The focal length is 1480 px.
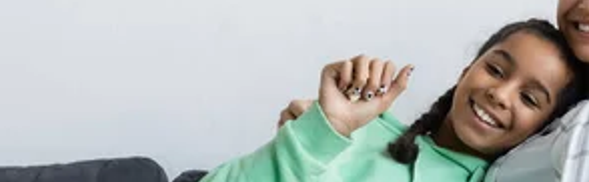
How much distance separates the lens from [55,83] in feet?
7.77

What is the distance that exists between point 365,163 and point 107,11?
70 cm

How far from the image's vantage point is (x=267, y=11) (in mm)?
2384

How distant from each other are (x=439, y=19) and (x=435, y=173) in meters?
0.66

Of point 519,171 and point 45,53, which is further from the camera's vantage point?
point 45,53

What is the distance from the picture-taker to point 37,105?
2364mm

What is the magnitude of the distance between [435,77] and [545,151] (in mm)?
683

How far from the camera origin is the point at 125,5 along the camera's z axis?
2368 mm

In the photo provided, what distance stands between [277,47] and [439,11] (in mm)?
274

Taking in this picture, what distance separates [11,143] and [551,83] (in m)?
0.95

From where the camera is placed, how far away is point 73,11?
7.75 ft

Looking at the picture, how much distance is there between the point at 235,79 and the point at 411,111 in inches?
11.4

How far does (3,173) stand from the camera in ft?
7.15

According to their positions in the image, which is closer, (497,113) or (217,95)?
(497,113)

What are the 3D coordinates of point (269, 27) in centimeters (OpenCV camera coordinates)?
(-4, -10, 239)

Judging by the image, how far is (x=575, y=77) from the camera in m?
1.84

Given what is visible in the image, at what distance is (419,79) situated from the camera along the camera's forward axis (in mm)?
2395

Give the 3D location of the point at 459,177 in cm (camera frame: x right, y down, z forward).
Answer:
(20, 11, 183)

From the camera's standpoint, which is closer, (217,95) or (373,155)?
(373,155)

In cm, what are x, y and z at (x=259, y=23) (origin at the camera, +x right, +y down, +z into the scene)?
(-6, -11, 238)

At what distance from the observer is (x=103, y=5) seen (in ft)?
7.76
